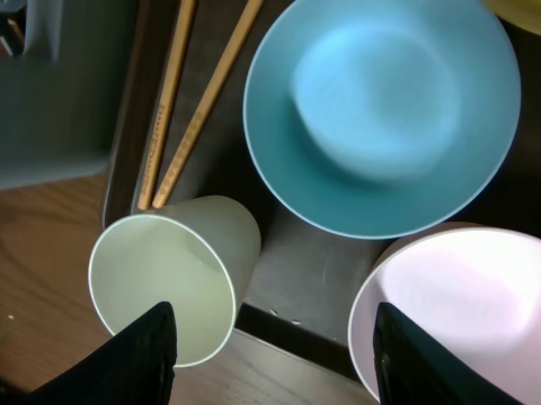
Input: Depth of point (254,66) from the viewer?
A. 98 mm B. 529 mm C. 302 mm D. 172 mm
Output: D
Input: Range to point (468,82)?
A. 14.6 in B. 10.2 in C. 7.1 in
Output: C
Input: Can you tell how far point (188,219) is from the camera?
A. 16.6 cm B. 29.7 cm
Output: A
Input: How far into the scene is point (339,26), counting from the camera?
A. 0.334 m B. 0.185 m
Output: B
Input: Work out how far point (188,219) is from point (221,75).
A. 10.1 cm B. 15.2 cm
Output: A
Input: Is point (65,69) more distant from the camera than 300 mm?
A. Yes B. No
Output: B
